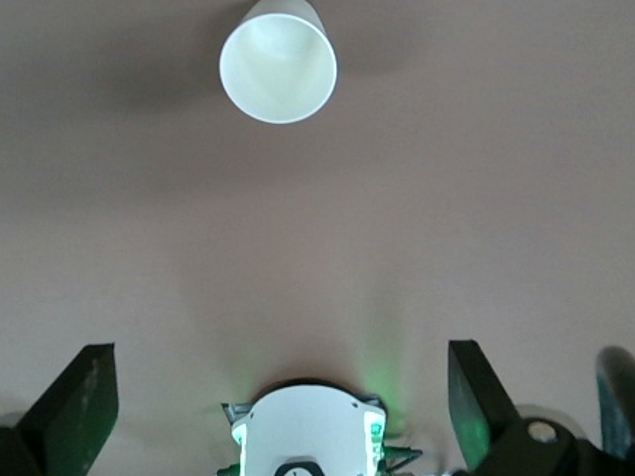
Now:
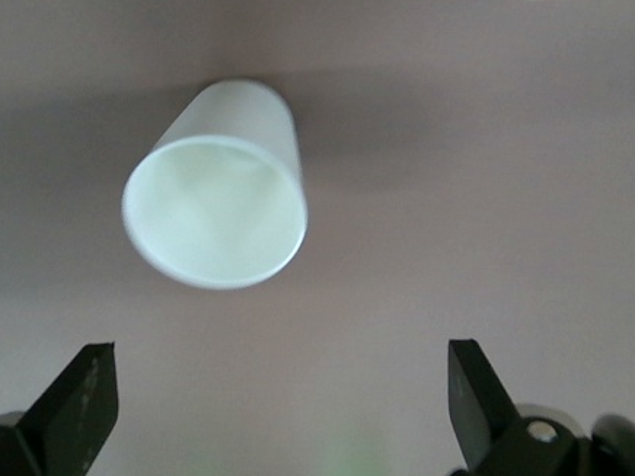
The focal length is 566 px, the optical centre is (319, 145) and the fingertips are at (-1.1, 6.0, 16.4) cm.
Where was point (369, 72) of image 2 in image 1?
out of view
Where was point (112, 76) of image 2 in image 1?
out of view
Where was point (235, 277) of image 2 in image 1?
[286, 118]
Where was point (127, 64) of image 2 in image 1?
out of view
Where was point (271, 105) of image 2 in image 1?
[307, 6]
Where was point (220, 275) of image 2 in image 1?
[276, 118]
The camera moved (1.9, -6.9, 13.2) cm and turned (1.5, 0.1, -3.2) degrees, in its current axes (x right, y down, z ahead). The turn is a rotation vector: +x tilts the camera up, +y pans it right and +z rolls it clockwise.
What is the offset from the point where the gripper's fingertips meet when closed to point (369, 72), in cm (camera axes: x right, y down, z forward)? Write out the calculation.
Match in image 1: out of view, so can't triangulate
Depth ≈ 28.6 cm
Right of the camera = (x - centre x) * depth / focal length = (369 - 319) * 28.6 / 566 = 2.5 cm
Down from the camera = (y - centre y) * depth / focal length = (72 - 145) * 28.6 / 566 = -3.7 cm
Offset = (right, down, depth) - fingertips = (2.5, -3.7, 28.6) - (-1.1, 6.0, 16.4) = (3.6, -9.7, 12.2) cm
Between the fingers? no
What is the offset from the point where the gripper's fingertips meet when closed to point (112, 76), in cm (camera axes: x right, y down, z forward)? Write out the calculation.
Match in image 1: out of view, so can't triangulate
Depth ≈ 28.9 cm
Right of the camera = (x - centre x) * depth / focal length = (112 - 319) * 28.9 / 566 = -10.6 cm
Down from the camera = (y - centre y) * depth / focal length = (76 - 145) * 28.9 / 566 = -3.5 cm
Offset = (right, down, depth) - fingertips = (-10.6, -3.5, 28.9) - (-1.1, 6.0, 16.4) = (-9.5, -9.5, 12.5) cm
Between the fingers? no
